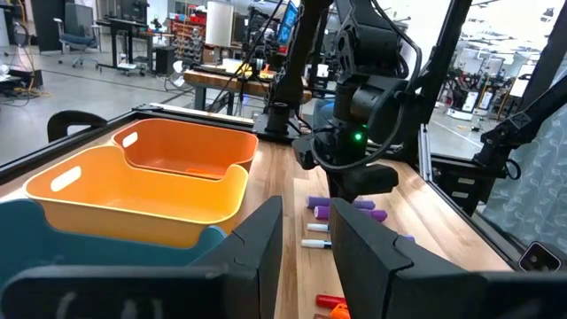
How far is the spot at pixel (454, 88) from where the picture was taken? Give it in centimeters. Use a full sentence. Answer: The distance between the lens and the spot at pixel (454, 88) is 420.1 cm.
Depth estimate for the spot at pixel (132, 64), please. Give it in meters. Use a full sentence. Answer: The range from the camera to the spot at pixel (132, 64) is 4.291 m.
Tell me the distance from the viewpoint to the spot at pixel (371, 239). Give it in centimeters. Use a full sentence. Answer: Relative to the camera, the spot at pixel (371, 239) sits at a depth of 7.1 cm.
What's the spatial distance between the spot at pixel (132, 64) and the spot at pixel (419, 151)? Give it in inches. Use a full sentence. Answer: Measured in 3D, the distance from the spot at pixel (132, 64) to the spot at pixel (419, 151) is 183.4 in.
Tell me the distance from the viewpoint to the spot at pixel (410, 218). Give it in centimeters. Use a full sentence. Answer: The depth of the spot at pixel (410, 218) is 52.1 cm.
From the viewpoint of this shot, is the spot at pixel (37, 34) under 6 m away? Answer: yes
